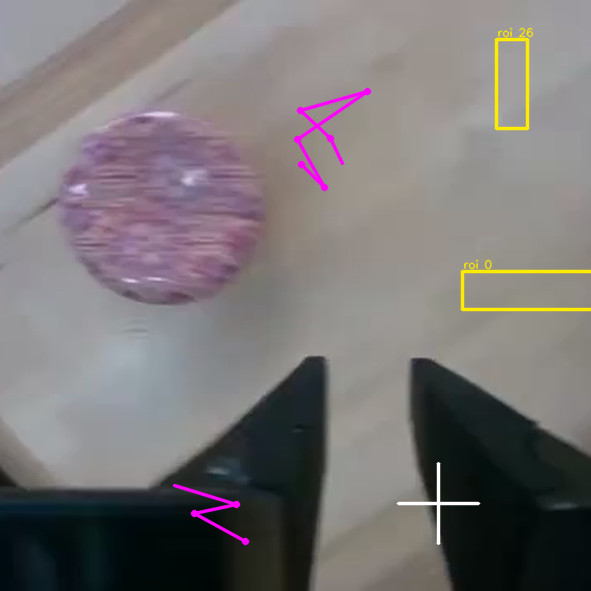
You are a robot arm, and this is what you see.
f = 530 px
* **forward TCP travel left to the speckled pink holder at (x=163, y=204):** 7 cm
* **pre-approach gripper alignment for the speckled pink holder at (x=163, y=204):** left 6 cm; up 3 cm
